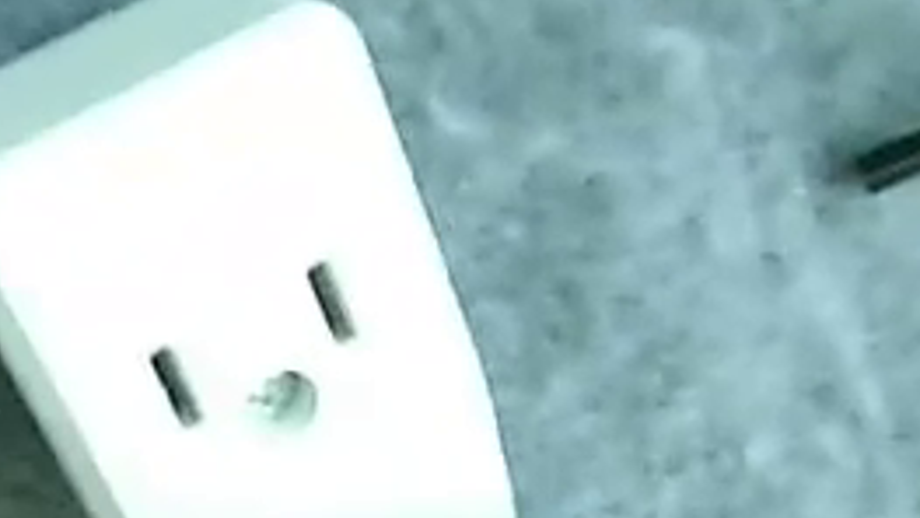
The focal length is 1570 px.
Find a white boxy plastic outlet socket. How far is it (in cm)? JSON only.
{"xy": [215, 306], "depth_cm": 10.5}
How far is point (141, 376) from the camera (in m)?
0.105
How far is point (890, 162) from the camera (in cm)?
13.2
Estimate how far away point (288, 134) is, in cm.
10.1
